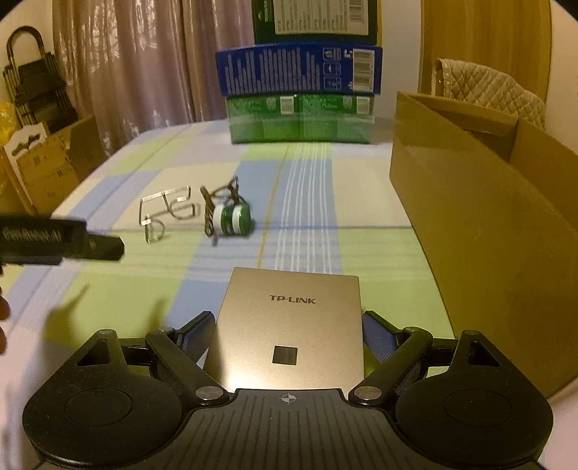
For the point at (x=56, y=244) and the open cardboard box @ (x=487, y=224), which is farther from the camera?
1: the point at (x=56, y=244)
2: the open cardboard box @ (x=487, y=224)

2

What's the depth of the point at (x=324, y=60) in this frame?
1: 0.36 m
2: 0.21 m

1

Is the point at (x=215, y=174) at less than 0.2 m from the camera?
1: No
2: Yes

1

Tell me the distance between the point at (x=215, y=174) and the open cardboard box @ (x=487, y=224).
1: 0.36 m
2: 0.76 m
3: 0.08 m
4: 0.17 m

1

